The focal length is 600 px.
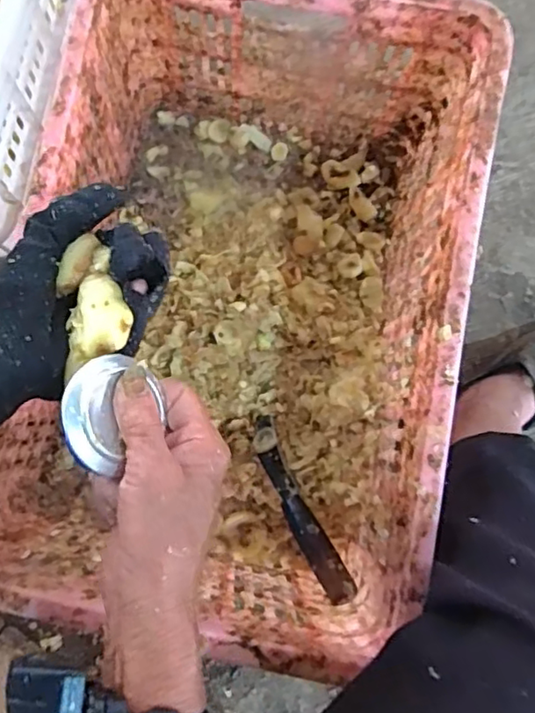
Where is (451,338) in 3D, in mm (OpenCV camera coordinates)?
(134, -15, 449)

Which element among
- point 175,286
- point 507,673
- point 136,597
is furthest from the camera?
point 175,286

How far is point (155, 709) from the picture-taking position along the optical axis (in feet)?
0.884

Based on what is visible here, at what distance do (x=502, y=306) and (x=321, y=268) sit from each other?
225mm

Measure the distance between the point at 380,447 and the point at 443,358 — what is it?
13.2 centimetres

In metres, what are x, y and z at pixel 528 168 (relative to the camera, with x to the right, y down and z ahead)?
(0.324, -0.238, 0.752)

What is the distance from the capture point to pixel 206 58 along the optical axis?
0.590m

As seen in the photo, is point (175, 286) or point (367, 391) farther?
point (175, 286)

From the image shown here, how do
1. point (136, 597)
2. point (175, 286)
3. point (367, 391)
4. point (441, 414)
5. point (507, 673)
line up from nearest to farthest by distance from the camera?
point (136, 597) → point (507, 673) → point (441, 414) → point (367, 391) → point (175, 286)

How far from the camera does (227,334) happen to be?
61.8 cm

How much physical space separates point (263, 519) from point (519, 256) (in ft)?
1.438

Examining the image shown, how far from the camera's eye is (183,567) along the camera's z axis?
0.951 ft

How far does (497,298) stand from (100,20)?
0.536m

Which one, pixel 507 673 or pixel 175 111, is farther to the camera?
pixel 175 111

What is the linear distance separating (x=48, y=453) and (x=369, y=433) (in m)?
0.328

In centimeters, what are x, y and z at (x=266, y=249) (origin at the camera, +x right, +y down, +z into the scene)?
(-0.2, -12.6, 69.2)

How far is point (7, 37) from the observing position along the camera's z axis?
17.28 inches

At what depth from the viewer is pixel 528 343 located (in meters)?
0.694

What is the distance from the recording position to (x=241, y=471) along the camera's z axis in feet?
1.965

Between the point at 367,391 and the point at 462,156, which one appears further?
the point at 367,391

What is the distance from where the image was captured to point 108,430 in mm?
315

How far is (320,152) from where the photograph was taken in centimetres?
72.8

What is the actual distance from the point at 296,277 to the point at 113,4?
33.0 cm
